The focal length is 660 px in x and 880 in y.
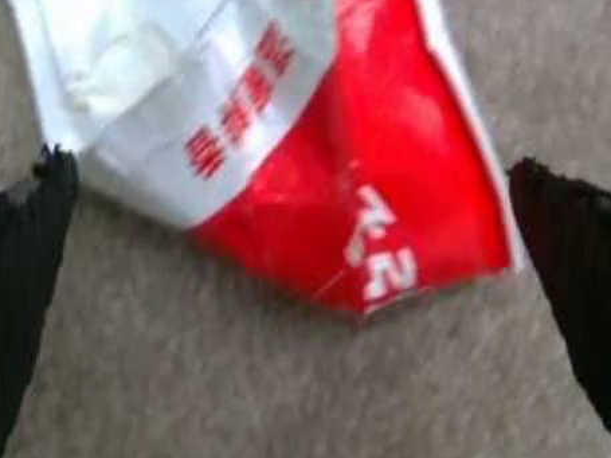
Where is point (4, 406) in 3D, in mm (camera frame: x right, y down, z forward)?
(-43, 19, 91)

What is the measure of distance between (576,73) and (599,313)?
0.436 feet

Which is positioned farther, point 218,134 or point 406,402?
point 406,402

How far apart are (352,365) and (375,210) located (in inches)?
1.14

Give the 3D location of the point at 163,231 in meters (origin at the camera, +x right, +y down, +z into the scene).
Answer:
(-0.032, 0.000, 0.143)

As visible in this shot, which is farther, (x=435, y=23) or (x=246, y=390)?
(x=435, y=23)

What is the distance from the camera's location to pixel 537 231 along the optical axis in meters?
0.12

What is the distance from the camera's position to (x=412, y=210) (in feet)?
0.49

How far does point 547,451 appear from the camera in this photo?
17.2 centimetres

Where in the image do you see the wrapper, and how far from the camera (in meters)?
[246, 46], 0.123 meters

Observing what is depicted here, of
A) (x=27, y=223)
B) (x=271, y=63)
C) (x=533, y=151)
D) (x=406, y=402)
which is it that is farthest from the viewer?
(x=533, y=151)

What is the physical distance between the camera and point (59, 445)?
0.12m

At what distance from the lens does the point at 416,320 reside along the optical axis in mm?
167

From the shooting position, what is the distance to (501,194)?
0.557 feet

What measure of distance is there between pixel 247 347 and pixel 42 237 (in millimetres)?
54

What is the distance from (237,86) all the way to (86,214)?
41mm

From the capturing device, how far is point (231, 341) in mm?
144

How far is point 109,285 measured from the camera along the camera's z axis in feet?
0.45
